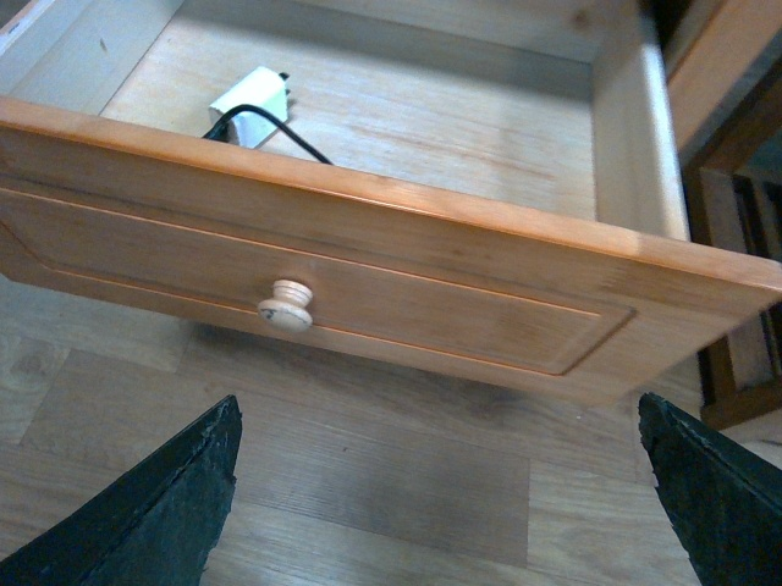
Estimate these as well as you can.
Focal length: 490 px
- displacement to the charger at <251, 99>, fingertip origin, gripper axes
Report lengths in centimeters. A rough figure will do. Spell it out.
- left ten centimetres, up three centimetres and forward twenty-five centimetres
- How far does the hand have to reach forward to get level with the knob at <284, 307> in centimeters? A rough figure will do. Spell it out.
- eleven centimetres
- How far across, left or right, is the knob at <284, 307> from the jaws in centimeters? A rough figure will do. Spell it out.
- left six centimetres
